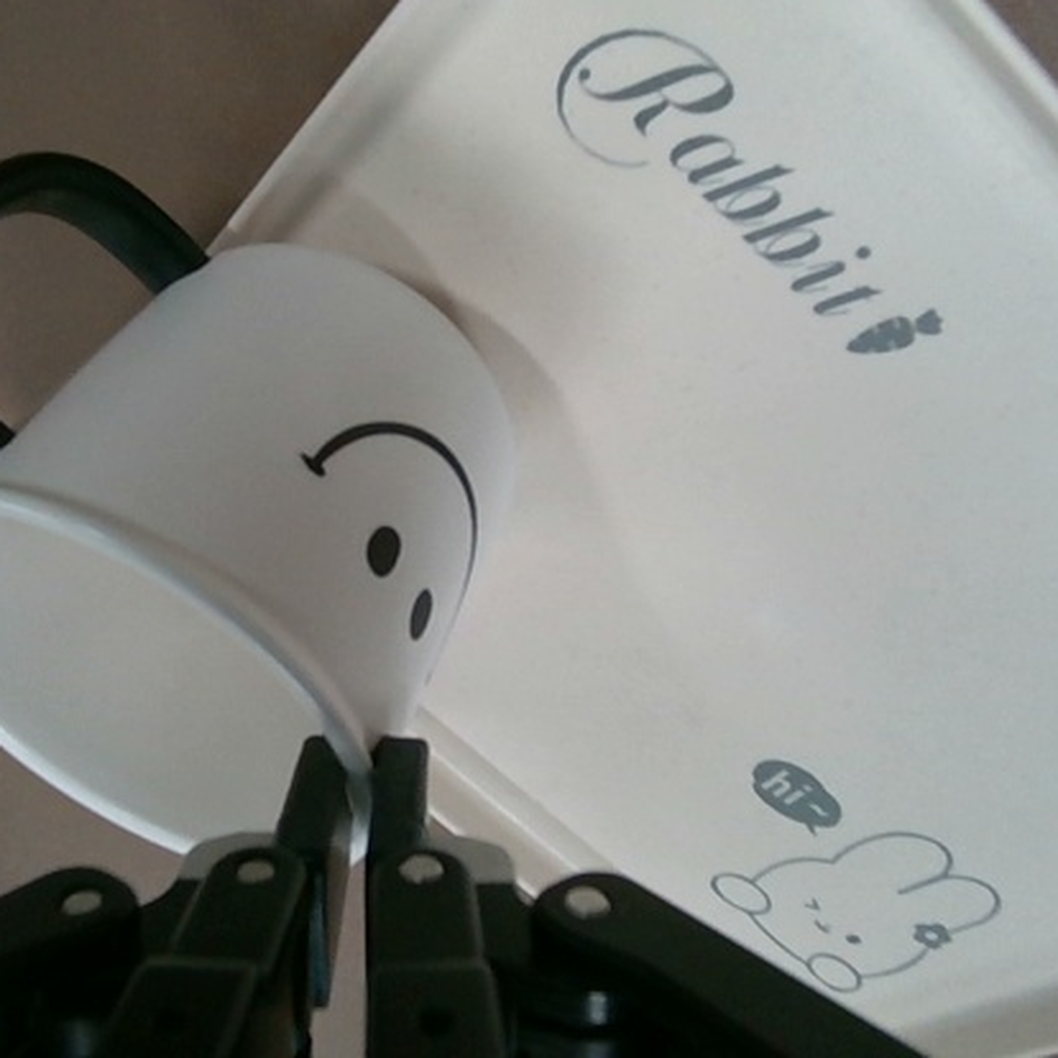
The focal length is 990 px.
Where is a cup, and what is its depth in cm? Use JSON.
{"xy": [208, 566], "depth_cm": 13.4}
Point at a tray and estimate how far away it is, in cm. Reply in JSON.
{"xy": [839, 642], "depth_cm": 23.2}
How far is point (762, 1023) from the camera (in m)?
0.093
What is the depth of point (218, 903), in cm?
11.4
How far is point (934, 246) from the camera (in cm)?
18.3
